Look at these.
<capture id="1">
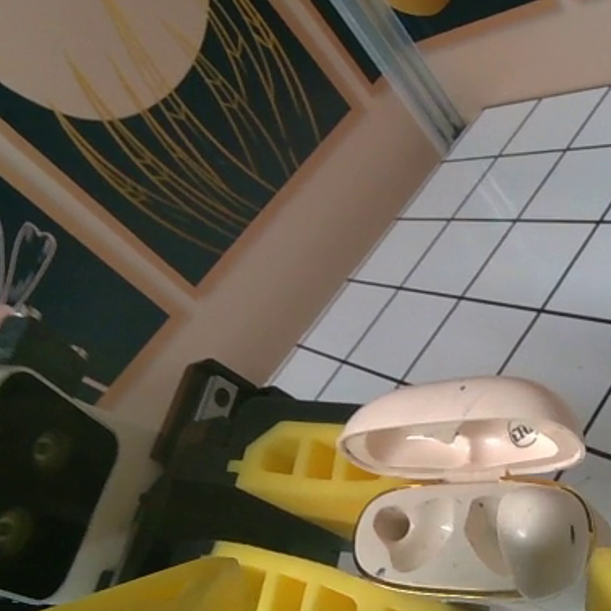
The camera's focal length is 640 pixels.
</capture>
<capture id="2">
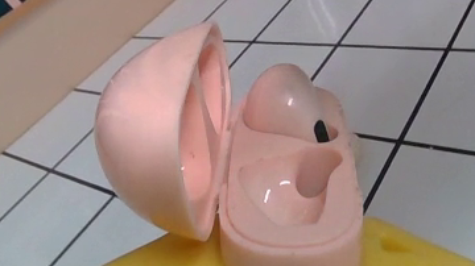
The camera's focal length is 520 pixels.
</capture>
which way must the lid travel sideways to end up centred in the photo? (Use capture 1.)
left
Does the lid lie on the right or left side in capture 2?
left
